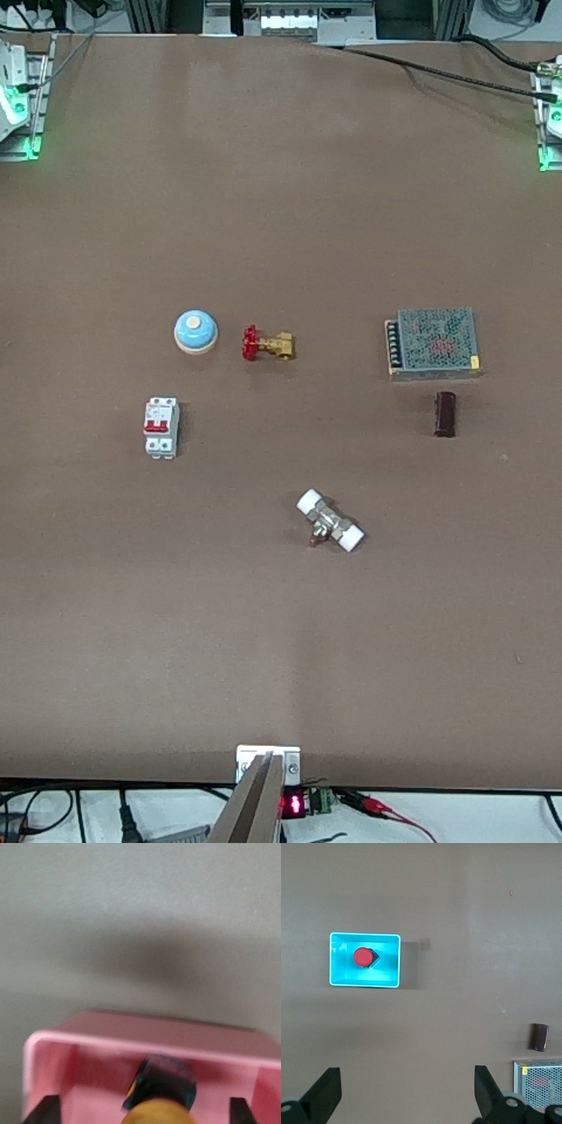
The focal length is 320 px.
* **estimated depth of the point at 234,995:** 0.22 metres
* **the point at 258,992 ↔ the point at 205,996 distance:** 0.04 metres
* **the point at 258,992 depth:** 0.22 metres
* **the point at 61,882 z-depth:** 0.21 metres
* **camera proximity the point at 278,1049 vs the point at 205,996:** the point at 278,1049
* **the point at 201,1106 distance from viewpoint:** 0.23 metres
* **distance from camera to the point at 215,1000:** 0.22 metres
